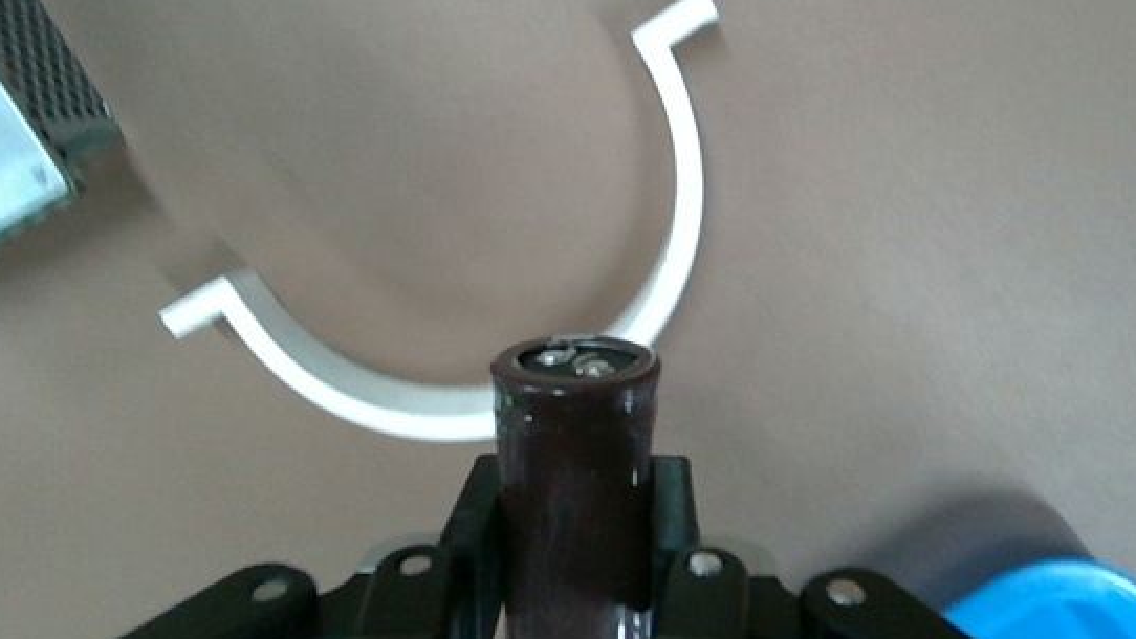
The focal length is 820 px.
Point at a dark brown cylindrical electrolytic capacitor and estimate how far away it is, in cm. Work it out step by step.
Position in the image: (575, 399)
Edges: (508, 526), (648, 526)
Apparent span = 648 - 508 = 140 px
Actual span ≈ 2.4 cm
Depth = focal length · actual span / apparent span = 820 · 2.4 / 140 = 14.1 cm
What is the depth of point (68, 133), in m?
0.246
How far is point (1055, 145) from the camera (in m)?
0.264
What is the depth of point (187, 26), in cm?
26.3
